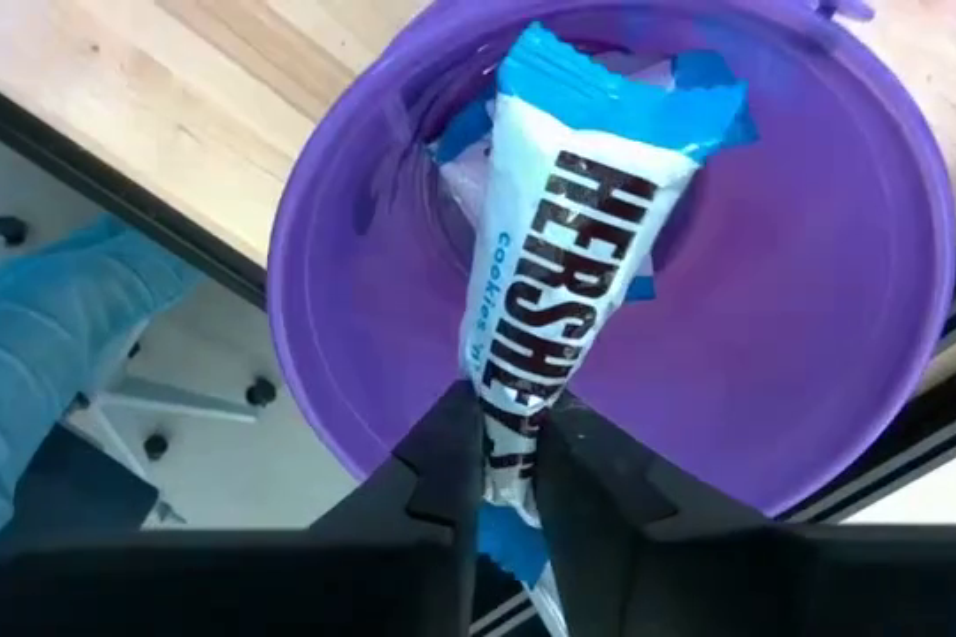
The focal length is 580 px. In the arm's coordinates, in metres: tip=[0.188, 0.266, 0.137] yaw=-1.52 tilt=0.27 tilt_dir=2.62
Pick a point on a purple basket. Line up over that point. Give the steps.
Purple basket: pixel (864, 337)
Going straight down, the gripper lands at: (516, 412)
Error right in the image ≈ 0.075 m
Error up in the image ≈ 0.001 m
Image right, in the arm's axes = (cos(yaw), sin(yaw)) = (cos(-1.52), sin(-1.52)) = (0.051, -0.999)
Image up, in the arm's axes = (-sin(yaw), cos(yaw)) = (0.999, 0.051)
Move = error right * image right + error up * image up = 0.075 * (0.051, -0.999) + 0.001 * (0.999, 0.051) = (0.005, -0.075) m
Goal = tip + move = (0.188, 0.266) + (0.005, -0.075) = (0.193, 0.191) m
Length of the move = sqrt(0.005^2 + (-0.075)^2) = 0.075 m
Lined up already (within 0.02 m)? 0.075 >= 0.02, so no
